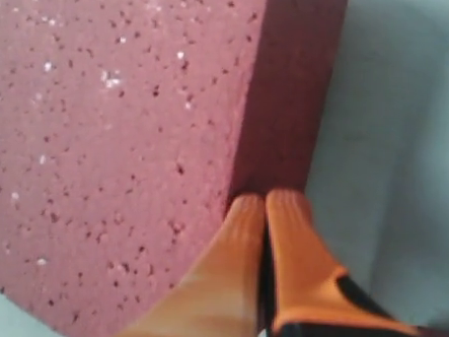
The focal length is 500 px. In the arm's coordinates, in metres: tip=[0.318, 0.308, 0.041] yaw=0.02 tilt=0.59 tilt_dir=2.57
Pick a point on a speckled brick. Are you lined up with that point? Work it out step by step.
Speckled brick: pixel (142, 52)
Spot straight below the gripper: (342, 188)
Gap right in the picture ≈ -0.032 m
Gap up in the picture ≈ 0.042 m
Picture right, in the arm's axes = (cos(yaw), sin(yaw)) = (cos(0.02), sin(0.02)) = (1.000, 0.020)
Picture up, in the arm's axes = (-sin(yaw), cos(yaw)) = (-0.020, 1.000)
Move = gap right * picture right + gap up * picture up = -0.032 * (1.000, 0.020) + 0.042 * (-0.020, 1.000) = (-0.033, 0.041) m
Goal = tip + move = (0.318, 0.308) + (-0.033, 0.041) = (0.285, 0.349) m
Distance to move = sqrt((-0.033)^2 + 0.041^2) = 0.053 m
Lined up (within 0.02 m)? 0.053 >= 0.02, so no
